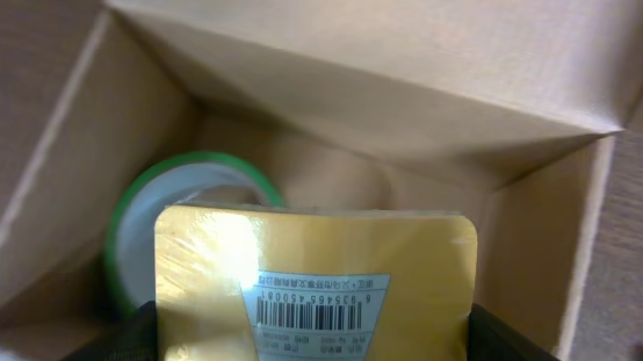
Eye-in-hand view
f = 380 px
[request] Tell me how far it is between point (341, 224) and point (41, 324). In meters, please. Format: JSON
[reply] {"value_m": 0.152}
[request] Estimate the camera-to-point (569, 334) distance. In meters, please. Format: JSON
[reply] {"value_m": 0.111}
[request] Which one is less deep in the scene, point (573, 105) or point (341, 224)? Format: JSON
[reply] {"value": "point (341, 224)"}
